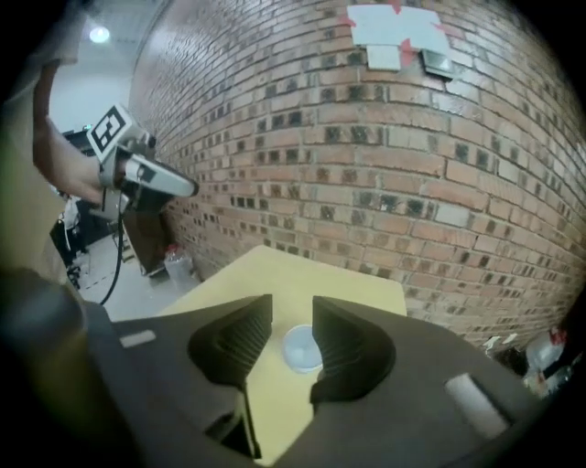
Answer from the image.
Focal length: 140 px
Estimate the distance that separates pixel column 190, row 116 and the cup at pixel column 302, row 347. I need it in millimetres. About 1138 mm
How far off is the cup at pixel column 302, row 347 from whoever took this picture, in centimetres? About 19.8 cm
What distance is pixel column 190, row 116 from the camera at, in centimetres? About 57.4 cm
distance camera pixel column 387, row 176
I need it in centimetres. About 32.3 cm
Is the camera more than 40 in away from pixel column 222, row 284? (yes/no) No
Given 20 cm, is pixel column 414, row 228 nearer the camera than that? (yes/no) No
